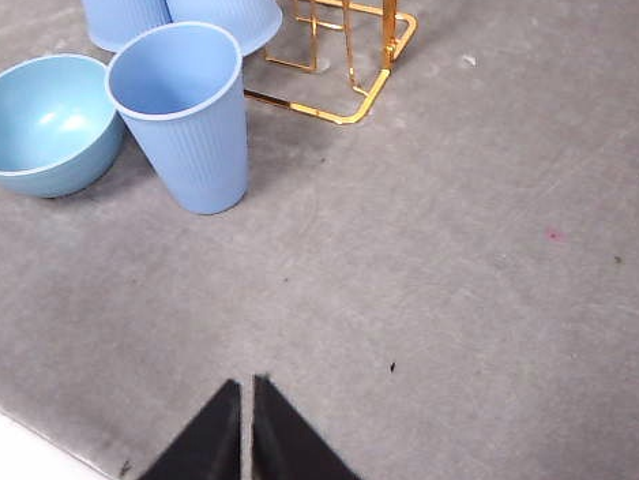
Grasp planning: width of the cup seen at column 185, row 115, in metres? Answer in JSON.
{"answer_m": 0.071}

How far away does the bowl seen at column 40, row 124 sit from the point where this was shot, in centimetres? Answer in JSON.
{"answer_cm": 48.8}

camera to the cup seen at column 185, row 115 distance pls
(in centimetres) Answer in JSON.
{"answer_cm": 33.5}

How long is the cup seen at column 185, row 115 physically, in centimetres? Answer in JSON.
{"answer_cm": 11.9}

